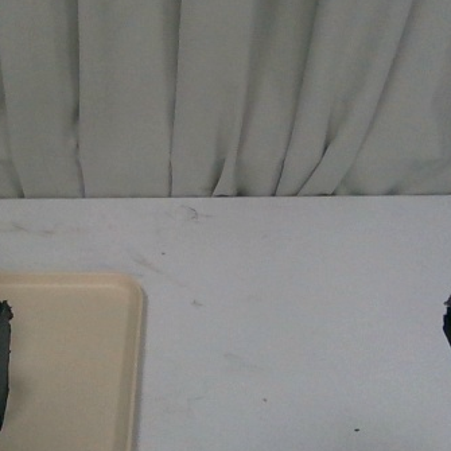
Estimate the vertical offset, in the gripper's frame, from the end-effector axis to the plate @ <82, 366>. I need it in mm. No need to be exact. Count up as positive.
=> -263
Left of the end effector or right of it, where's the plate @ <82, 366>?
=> left
